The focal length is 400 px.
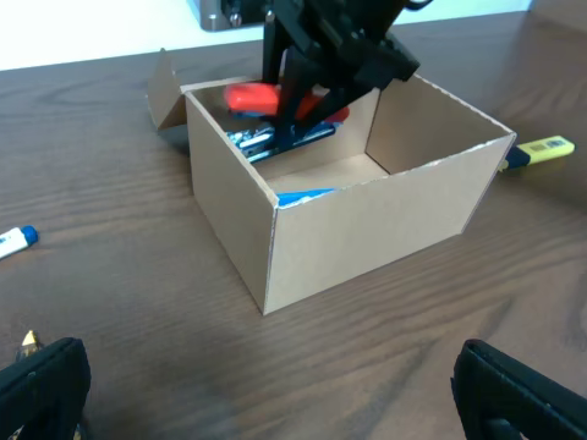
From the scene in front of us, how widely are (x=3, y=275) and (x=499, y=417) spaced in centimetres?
30.5

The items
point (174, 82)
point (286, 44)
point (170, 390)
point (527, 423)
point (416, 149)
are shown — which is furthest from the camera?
point (416, 149)

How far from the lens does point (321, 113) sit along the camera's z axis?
0.284 metres

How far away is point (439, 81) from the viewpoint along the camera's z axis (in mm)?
585

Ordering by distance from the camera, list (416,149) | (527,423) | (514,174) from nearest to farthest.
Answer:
(527,423), (416,149), (514,174)

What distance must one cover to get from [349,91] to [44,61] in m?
0.453

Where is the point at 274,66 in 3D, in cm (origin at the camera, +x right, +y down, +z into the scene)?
(-1.4, -10.6, 27.3)

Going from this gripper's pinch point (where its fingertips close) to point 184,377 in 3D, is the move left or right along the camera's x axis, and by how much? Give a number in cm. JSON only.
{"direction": "left", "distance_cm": 5.8}

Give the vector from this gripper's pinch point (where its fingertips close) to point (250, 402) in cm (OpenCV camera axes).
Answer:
(-1.8, 7.0, 12.9)

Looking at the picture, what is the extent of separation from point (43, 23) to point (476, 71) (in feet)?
2.013

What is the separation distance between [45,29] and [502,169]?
568 millimetres

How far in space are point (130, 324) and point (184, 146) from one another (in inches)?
8.16

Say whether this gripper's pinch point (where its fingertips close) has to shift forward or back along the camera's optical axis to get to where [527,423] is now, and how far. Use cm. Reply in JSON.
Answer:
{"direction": "back", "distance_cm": 2.3}

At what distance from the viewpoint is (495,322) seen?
0.936ft

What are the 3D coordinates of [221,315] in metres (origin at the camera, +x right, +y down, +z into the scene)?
(-0.048, 0.064, 0.262)

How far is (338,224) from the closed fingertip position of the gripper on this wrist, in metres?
0.157

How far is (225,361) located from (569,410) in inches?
7.98

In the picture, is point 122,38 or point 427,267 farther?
point 122,38

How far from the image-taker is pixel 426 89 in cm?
32.7

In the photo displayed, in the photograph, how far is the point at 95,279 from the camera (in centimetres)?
27.1

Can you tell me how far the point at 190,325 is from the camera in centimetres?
25.4

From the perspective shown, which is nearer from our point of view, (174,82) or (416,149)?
(174,82)

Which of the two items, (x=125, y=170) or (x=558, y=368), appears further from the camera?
(x=125, y=170)

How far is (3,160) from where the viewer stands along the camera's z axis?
35.2 cm

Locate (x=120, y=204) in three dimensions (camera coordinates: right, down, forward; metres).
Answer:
(-0.147, -0.013, 0.328)

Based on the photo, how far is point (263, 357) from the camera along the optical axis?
0.804ft

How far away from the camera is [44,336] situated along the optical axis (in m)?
0.236
